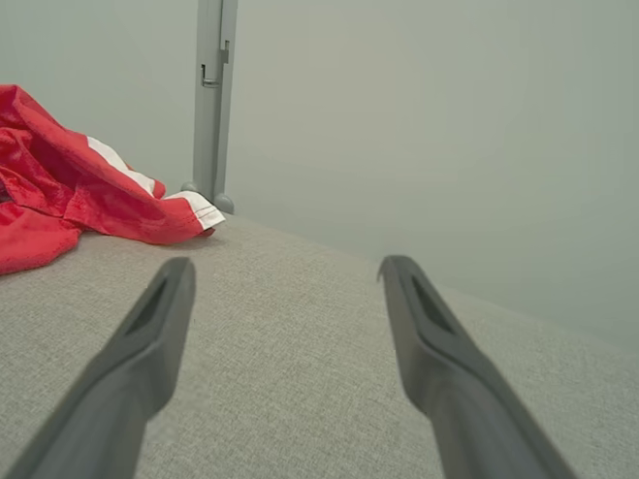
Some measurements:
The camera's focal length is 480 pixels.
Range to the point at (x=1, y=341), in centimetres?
25.2

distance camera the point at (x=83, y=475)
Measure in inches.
2.3

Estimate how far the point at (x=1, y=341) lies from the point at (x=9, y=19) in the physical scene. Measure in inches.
33.9

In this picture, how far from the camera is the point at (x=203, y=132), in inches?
30.4

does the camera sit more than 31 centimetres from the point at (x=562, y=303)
yes

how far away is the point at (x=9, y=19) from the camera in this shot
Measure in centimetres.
84.1

